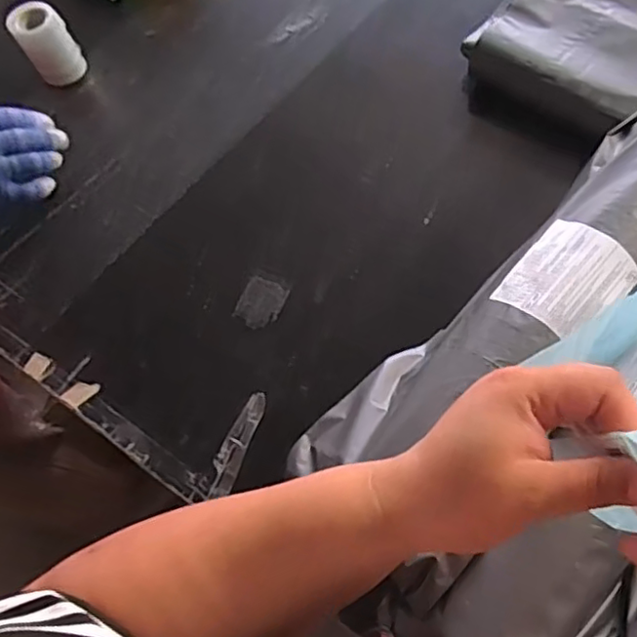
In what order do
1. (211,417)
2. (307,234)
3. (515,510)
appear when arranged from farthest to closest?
(307,234)
(211,417)
(515,510)

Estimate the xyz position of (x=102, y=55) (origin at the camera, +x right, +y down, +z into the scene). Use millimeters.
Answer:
(-242, -300, 880)

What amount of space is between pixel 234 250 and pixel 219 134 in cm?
16.1

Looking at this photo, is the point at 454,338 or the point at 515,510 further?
the point at 454,338

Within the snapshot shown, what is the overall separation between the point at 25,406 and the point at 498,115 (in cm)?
76.2

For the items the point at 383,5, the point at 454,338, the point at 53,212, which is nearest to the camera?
the point at 454,338

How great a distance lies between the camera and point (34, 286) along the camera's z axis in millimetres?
709

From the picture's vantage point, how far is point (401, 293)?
627 mm

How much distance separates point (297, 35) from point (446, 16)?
0.587 feet

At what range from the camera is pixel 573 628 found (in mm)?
381

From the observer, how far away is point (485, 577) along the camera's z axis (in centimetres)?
39.7

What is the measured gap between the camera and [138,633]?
0.314 metres

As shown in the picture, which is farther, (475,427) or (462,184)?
(462,184)

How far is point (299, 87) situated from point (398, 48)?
127 mm

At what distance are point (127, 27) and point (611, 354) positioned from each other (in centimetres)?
71.5

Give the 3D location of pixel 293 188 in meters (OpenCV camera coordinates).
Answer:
(-0.019, -0.128, 0.702)

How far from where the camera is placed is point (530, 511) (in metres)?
0.248

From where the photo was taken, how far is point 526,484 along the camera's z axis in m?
0.249

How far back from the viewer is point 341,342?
1.997ft

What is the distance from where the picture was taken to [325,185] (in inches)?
27.41

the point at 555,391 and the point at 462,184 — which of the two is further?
the point at 462,184

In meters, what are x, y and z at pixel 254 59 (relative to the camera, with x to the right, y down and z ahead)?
(-0.062, -0.282, 0.801)

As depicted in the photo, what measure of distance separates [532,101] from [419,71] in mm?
146
